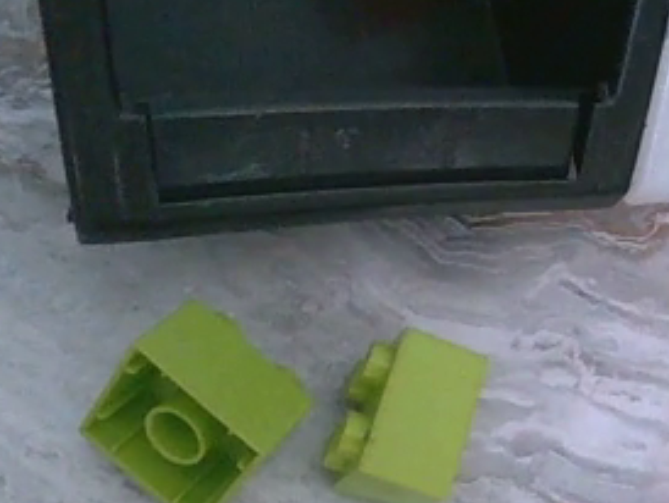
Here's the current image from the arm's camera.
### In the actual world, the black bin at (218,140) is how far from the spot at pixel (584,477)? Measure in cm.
That's roughly 11.5 centimetres.

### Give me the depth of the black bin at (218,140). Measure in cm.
Somewhere near 19.3 centimetres.

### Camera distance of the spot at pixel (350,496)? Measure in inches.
About 8.4 inches.

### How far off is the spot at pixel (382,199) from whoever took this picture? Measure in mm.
Close to 207 millimetres.

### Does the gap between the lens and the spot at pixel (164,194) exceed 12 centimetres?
yep

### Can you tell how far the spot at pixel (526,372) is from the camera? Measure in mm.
Approximately 232 millimetres.

